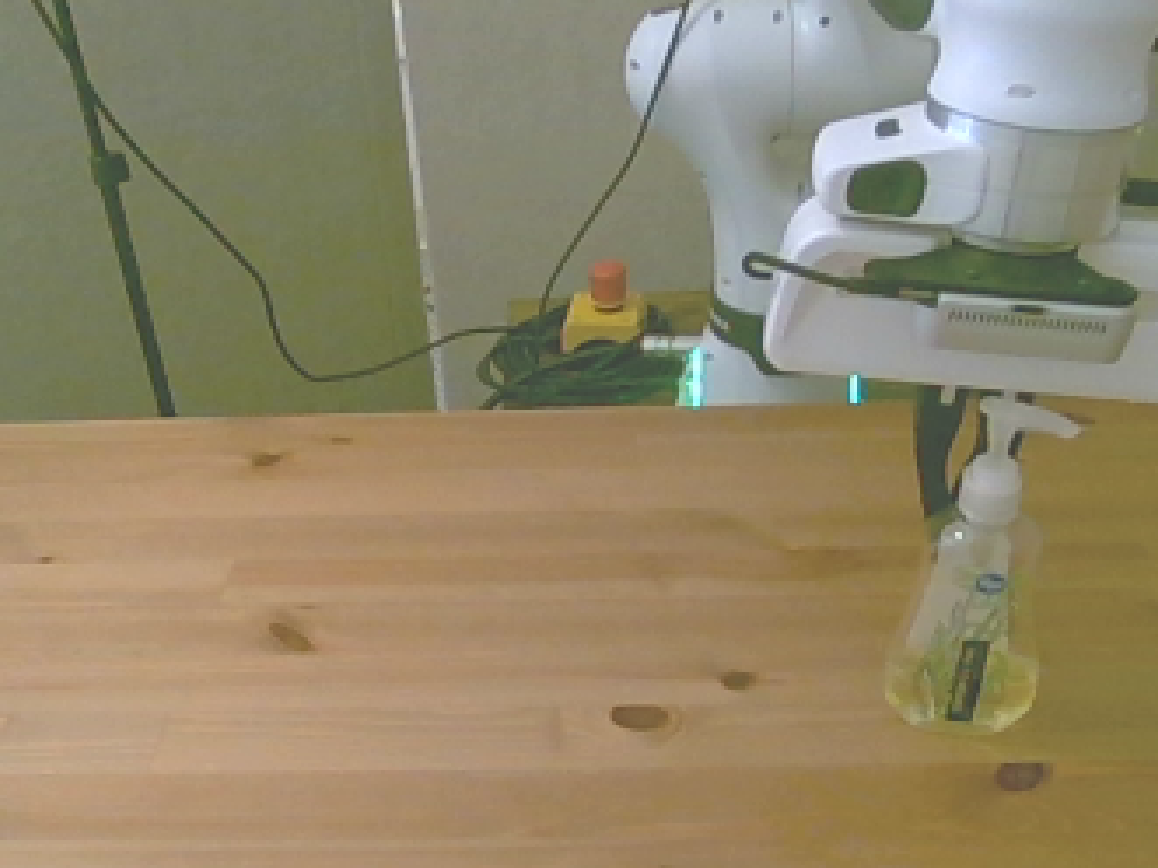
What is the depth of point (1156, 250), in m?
0.568
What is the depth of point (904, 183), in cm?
55.0
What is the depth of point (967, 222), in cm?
54.9
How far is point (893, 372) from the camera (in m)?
0.611
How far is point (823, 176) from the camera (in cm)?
55.9
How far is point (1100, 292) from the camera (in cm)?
58.2
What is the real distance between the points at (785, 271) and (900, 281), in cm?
5.0
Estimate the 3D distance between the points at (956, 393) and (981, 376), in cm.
1.7
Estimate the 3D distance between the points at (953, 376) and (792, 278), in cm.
8.7
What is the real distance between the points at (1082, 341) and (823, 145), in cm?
13.9
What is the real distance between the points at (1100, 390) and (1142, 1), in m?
0.168
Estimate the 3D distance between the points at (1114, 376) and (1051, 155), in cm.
11.7
